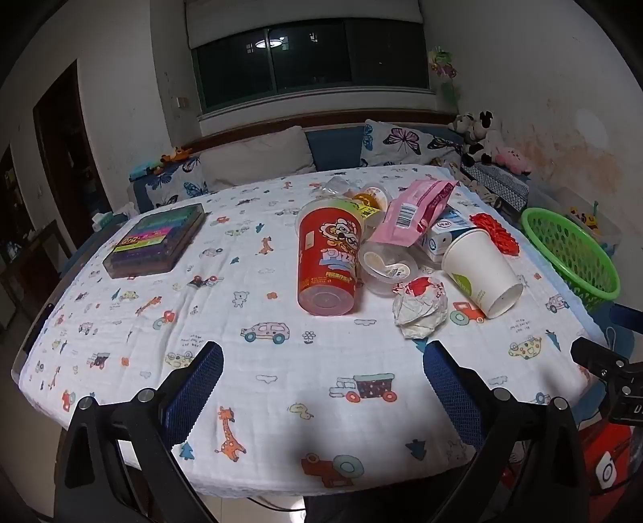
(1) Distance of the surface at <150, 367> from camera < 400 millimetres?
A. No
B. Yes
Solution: B.
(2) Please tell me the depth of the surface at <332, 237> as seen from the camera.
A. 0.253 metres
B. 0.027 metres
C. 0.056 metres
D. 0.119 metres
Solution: A.
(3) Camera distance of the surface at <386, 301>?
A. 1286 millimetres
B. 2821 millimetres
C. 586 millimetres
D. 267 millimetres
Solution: D.
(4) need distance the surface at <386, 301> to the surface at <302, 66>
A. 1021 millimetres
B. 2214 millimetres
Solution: B.
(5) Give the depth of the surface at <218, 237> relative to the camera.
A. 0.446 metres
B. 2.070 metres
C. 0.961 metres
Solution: A.
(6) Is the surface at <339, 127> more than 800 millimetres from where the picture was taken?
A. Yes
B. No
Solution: A.
